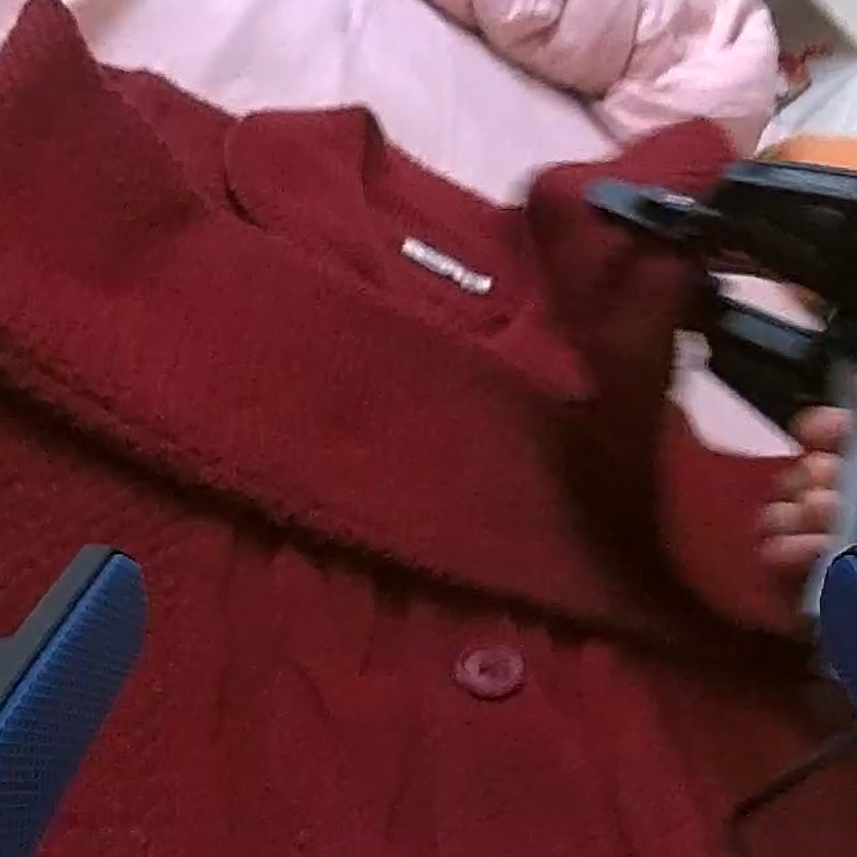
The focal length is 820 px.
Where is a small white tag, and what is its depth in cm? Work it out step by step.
Pixel: (418, 251)
Edges: (403, 245), (490, 290)
Size in the image = √((490 - 403)² + (290 - 245)²) = 98 px
Physical size ≈ 5.6 cm
Distance from the camera = focal length · physical size / size in the image = 820 · 5.6 / 98 = 46.9 cm
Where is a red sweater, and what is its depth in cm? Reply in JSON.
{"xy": [389, 855], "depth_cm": 17.7}
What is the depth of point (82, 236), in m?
0.257
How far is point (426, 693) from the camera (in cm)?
23.3
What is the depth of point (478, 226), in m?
0.515
